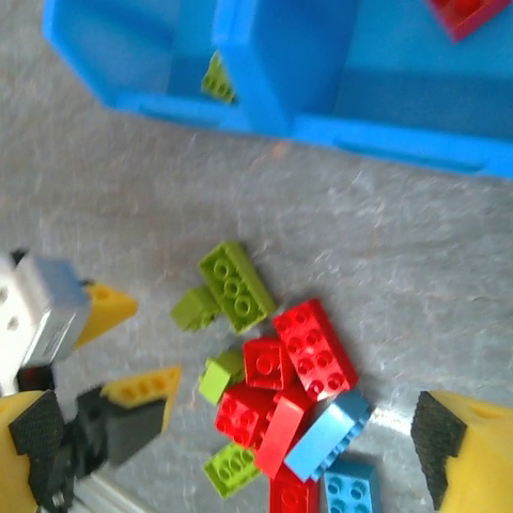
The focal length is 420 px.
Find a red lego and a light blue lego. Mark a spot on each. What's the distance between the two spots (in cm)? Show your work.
Red lego: at (326, 371), depth ~ 28.1 cm
Light blue lego: at (344, 417), depth ~ 26.4 cm
Offset in the image plane ~ 2.6 cm
Depth offset = 28.1 - 26.4 = 1.7 cm
Distance = sqrt(offset in the image plane**2 + depth offset**2) = sqrt(2.6**2 + 1.7**2) = 3.1 cm
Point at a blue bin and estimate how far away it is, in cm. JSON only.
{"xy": [366, 77], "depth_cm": 26.5}
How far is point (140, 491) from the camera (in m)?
0.423
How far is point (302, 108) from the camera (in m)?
0.245
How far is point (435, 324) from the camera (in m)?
0.260
